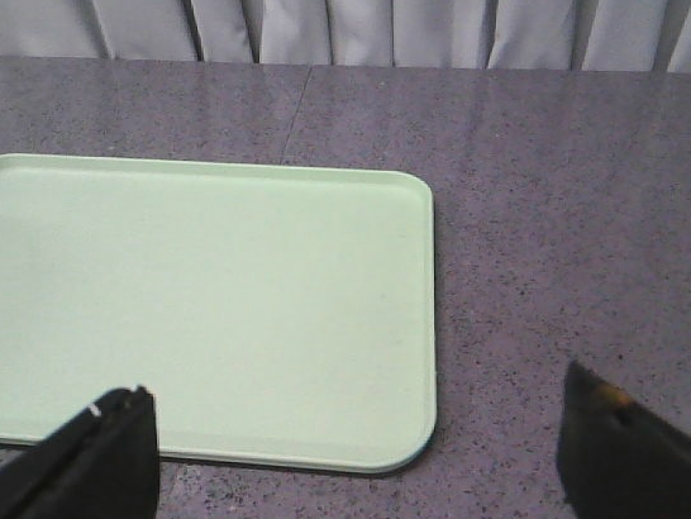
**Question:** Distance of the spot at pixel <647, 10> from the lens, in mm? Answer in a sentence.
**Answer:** The estimated depth of the spot at pixel <647, 10> from the camera is 627 mm.

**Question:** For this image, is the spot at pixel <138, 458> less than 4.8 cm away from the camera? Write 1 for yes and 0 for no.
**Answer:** 0

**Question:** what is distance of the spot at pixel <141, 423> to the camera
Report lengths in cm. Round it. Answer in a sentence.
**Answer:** In this image, the depth of the spot at pixel <141, 423> is roughly 11 cm.

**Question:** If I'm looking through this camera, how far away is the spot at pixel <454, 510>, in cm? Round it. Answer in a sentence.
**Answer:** Measured from the camera, the spot at pixel <454, 510> is 29 cm away.

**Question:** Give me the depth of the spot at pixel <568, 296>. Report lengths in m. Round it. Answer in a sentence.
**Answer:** From the viewpoint of this photo, the spot at pixel <568, 296> is 0.40 m away.

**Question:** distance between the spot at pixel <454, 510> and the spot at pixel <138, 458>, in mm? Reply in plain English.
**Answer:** Straight-line distance, the spot at pixel <454, 510> to the spot at pixel <138, 458>: 219 mm.

